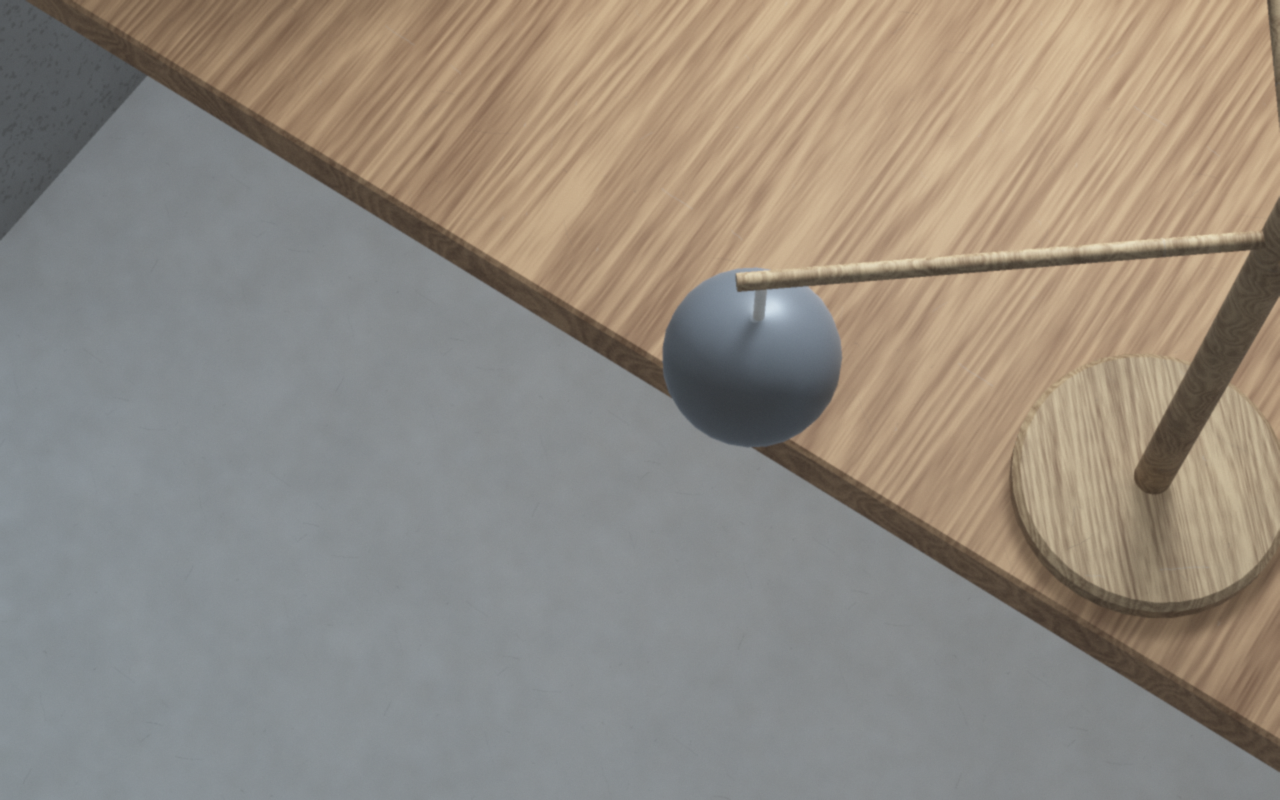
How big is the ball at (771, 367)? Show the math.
True size ≈ 6.0 cm
Opposite edges: (669, 322), (833, 394)
Size in the image = sqrt((833 - 669)^2 + (394 - 322)^2) = 179 px
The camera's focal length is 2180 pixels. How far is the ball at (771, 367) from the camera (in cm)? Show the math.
Distance = focal length * true size / size in the image = 2180 * 6.0 / 179 = 73.1 cm
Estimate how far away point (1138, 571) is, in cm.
87.3
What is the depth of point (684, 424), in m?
1.761
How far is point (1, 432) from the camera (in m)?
1.767
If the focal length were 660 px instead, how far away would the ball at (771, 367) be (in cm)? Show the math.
Distance = focal length * true size / size in the image = 660 * 6.0 / 179 = 22.1 cm
